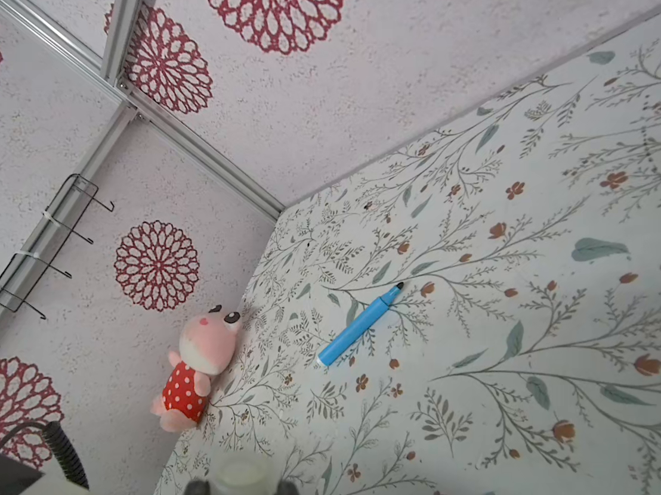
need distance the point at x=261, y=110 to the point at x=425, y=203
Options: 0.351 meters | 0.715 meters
0.351 meters

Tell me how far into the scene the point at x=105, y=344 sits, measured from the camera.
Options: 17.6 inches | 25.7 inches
25.7 inches

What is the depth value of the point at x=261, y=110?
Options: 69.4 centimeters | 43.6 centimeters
69.4 centimeters

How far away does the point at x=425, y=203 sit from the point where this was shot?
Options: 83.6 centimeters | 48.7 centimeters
48.7 centimeters

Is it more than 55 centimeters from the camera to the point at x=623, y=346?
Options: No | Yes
No

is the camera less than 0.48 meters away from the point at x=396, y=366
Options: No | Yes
Yes

